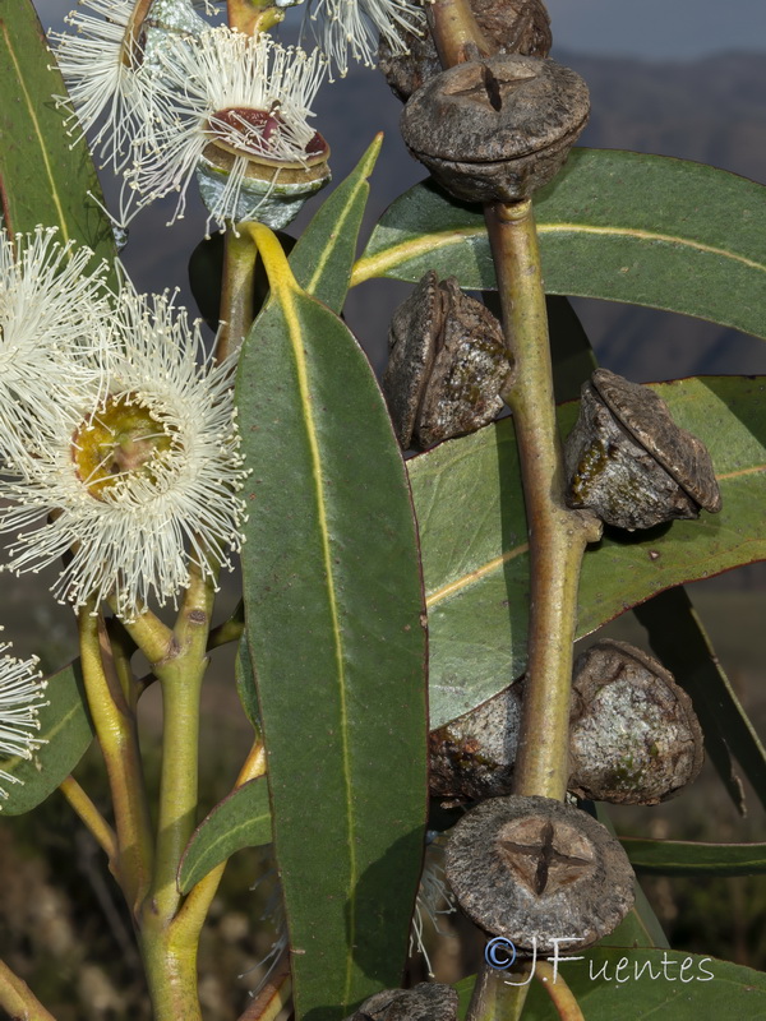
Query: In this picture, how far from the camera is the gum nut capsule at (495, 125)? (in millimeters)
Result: 181 millimeters
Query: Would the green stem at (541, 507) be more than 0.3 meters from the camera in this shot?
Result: No
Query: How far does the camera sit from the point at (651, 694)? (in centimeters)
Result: 19.7 centimeters
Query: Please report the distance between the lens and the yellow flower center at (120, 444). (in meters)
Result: 0.207 meters
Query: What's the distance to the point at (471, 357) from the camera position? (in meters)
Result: 0.188 meters
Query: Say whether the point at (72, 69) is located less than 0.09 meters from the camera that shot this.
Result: No
